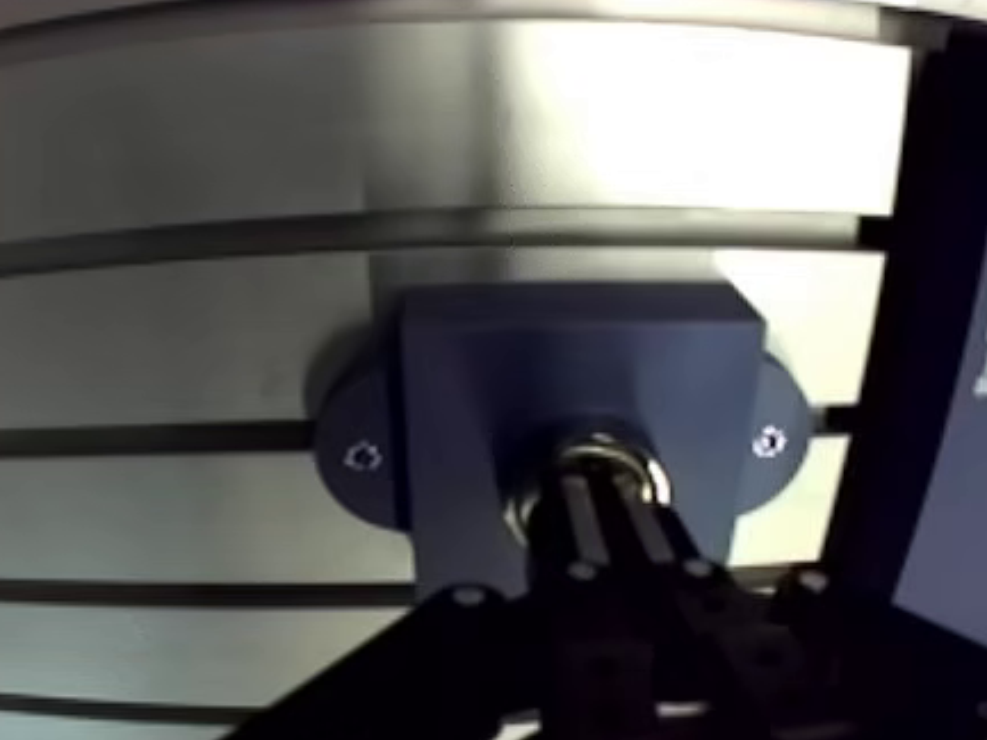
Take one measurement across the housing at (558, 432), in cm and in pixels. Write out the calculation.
Physical size: about 11.8 cm
Edges: (313, 451), (811, 414)
Size in the image = sqrt((811 - 313)^2 + (451 - 414)^2) = 499 px
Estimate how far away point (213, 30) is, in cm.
16.8
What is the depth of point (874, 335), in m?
0.203
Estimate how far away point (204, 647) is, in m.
0.243
